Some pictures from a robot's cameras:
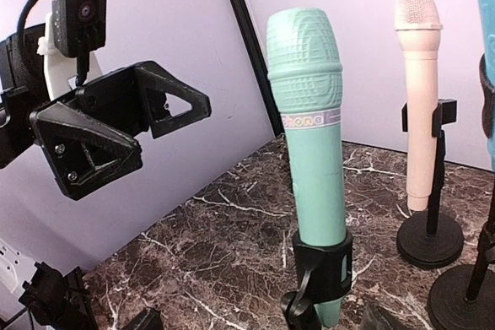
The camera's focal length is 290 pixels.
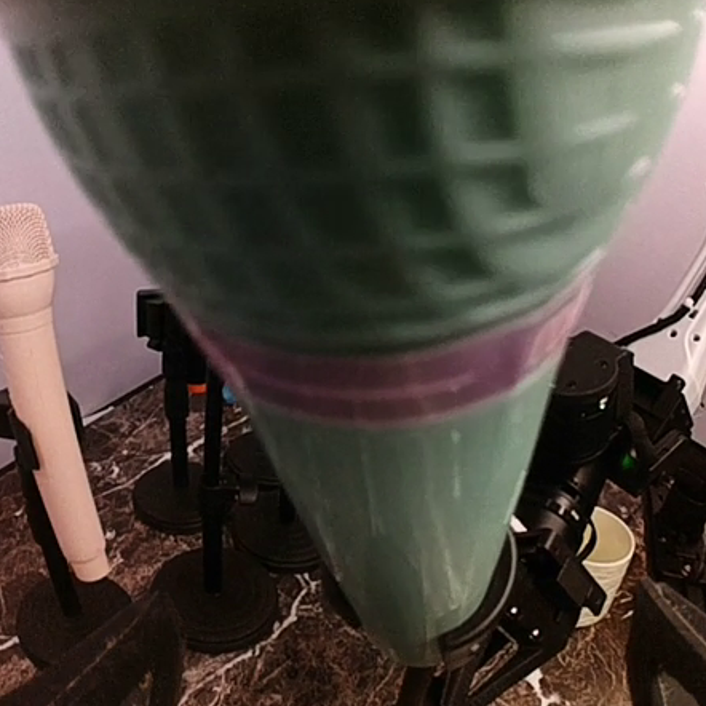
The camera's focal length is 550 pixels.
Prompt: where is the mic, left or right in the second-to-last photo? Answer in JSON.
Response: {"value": "right"}

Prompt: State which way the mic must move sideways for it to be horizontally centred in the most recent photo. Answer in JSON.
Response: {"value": "right"}

